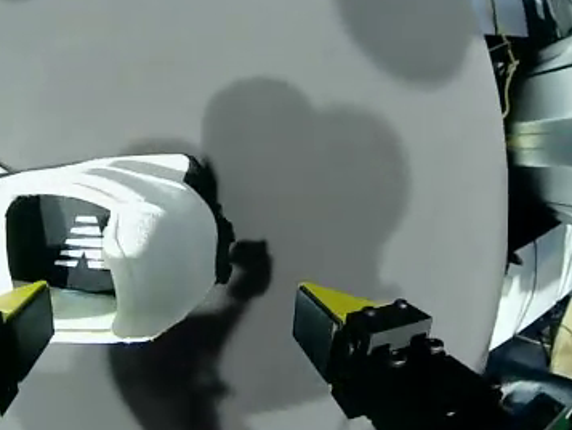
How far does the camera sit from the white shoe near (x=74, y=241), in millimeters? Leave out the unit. 162
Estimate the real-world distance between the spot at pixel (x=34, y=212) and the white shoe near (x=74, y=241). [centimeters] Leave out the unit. 2.9
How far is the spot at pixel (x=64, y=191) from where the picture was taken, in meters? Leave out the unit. 0.111
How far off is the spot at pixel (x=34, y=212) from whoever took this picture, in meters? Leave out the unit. 0.151
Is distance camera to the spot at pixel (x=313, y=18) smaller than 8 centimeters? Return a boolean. False
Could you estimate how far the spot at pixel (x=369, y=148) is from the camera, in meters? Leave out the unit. 0.226
